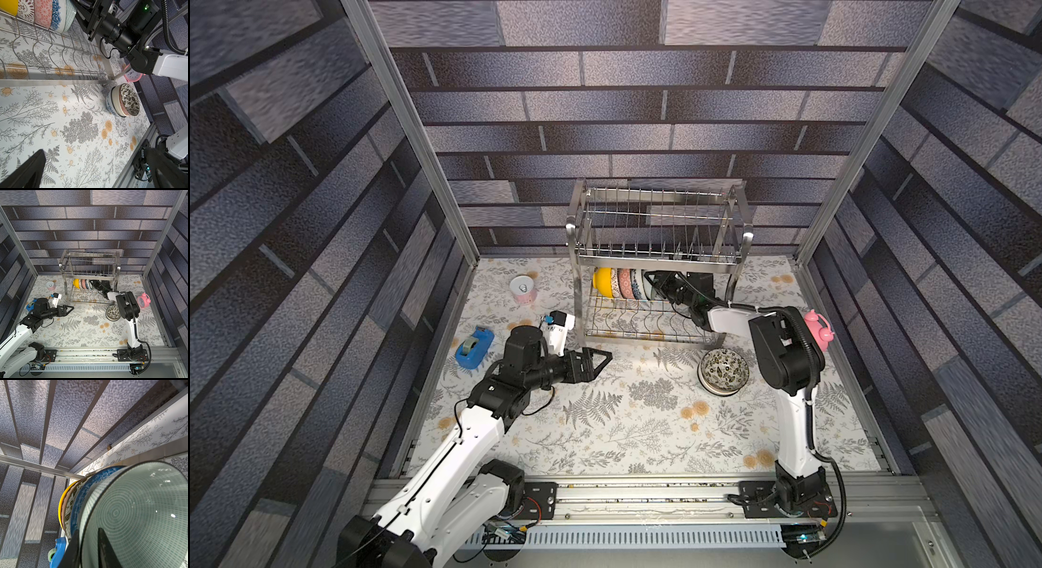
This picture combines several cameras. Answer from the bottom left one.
Relative to my fingers, the pale green bowl located at (139, 510) is on my right.
Projected onto the approach axis, the distance from the fingertips to the pale green bowl located at (139, 510) comes to twenty-seven millimetres.
The gripper's vertical error to the pale green bowl located at (139, 510), expressed in its own frame, is two millimetres up.
